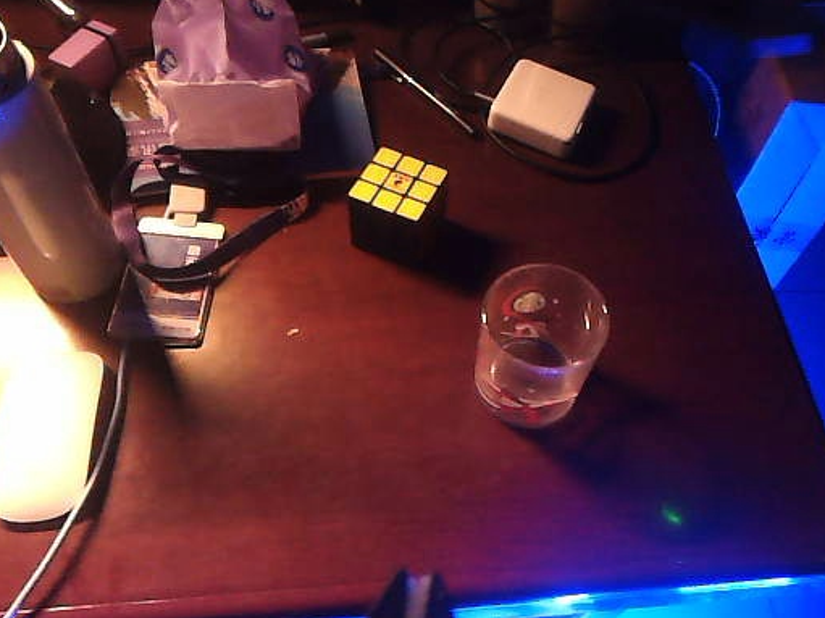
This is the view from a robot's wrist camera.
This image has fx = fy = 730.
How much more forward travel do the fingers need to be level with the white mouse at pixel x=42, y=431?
28.9 cm
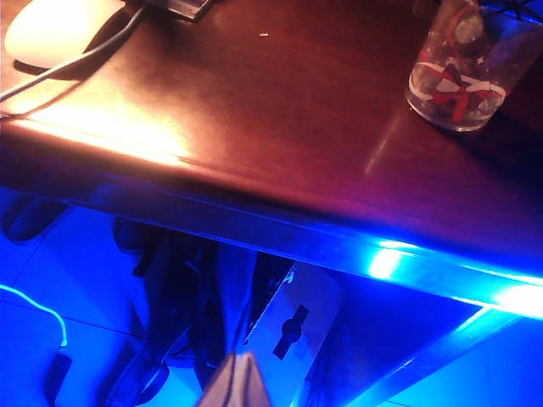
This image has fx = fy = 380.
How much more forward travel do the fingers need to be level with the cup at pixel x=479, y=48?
21.2 cm
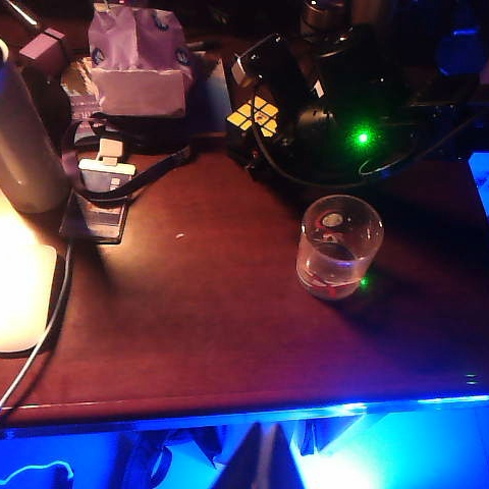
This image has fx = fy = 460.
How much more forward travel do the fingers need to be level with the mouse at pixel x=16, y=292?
30.1 cm
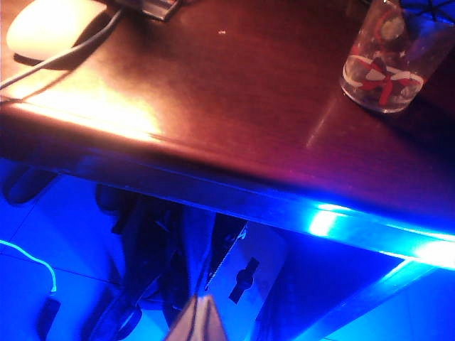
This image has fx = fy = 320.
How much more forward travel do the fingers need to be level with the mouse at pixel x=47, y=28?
25.1 cm
